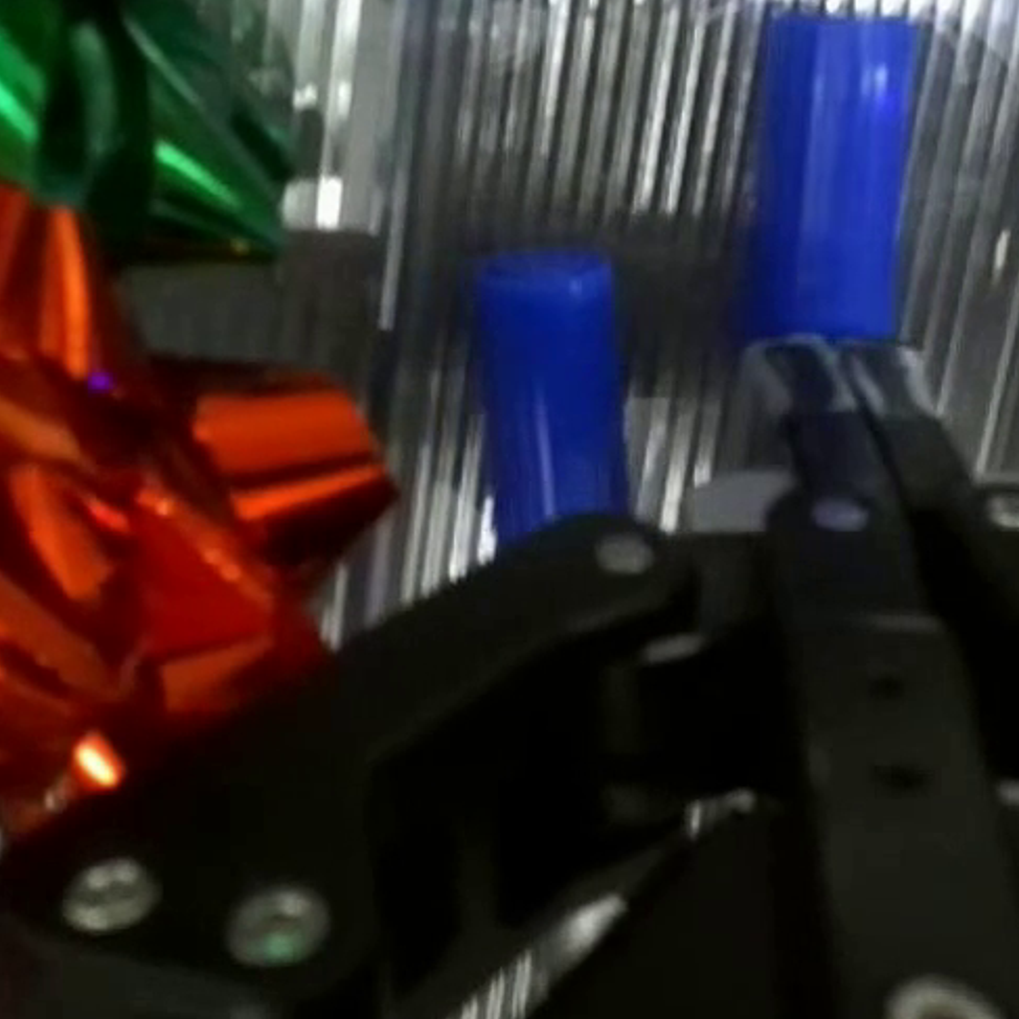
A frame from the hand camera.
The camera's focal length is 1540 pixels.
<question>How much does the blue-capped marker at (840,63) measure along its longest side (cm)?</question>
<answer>About 3.2 cm.</answer>
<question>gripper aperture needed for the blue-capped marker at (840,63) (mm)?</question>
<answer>About 15 mm.</answer>
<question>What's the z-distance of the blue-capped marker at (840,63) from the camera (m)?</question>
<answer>About 0.153 m.</answer>
